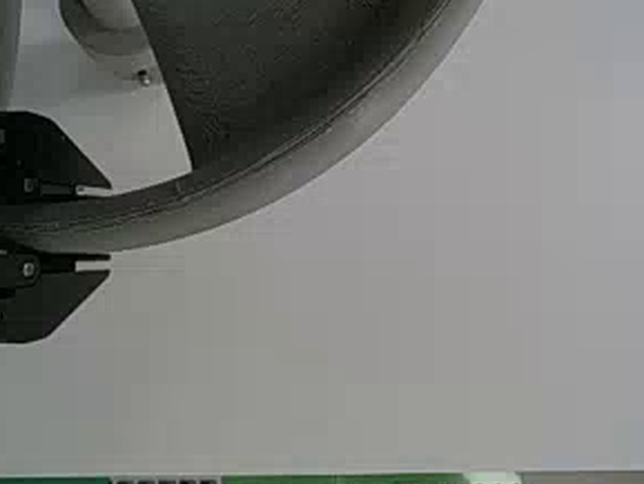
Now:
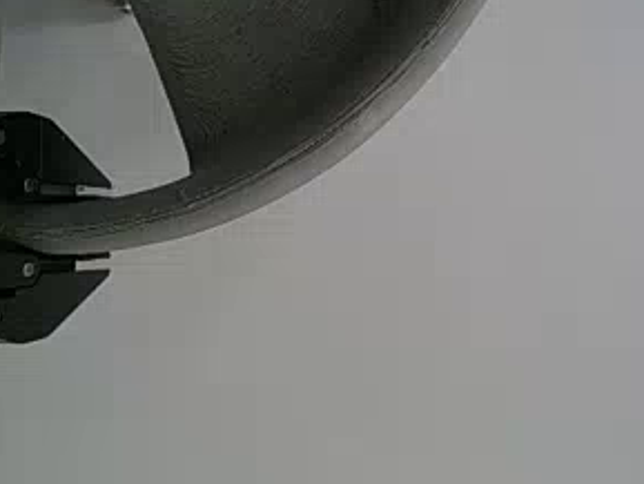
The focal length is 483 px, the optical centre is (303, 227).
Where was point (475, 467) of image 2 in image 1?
[403, 384]
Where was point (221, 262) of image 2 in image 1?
[216, 247]
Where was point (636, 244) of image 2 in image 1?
[514, 221]
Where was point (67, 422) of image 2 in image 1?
[115, 362]
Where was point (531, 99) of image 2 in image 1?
[433, 121]
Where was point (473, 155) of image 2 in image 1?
[392, 163]
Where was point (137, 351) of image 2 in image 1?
[160, 311]
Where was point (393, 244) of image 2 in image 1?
[336, 229]
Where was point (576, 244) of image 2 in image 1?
[470, 223]
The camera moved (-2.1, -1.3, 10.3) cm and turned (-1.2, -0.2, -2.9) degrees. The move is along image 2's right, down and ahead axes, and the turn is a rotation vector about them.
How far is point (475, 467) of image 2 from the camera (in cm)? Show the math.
Match in image 1: (403, 384)
Lens distortion: small
Without the rotation = (403, 384) rotated by (1.2, 0.2, 2.9) degrees = (396, 378)
Parallax in y = 378 - 467 = -89 px
Pixels from centre = 378 - 227 = 151 px
Depth = (focal length * move down - pixels from centre * move ahead) / parallax = (483 * (-1.3) - 151 * 10.3) / (-89) = (-627.9 - 1555.3) / (-89) = -2183.2 / (-89) = 24.5 cm
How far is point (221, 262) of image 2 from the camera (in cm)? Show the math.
Match in image 1: (216, 247)
Lens distortion: small
Without the rotation = (216, 247) rotated by (1.2, 0.2, 2.9) degrees = (217, 232)
Parallax in y = 232 - 262 = -30 px
Pixels from centre = 232 - 227 = 5 px
Depth = (focal length * move down - pixels from centre * move ahead) / parallax = (483 * (-1.3) - 5 * 10.3) / (-30) = (-627.9 - 51.5) / (-30) = -679.4 / (-30) = 22.6 cm
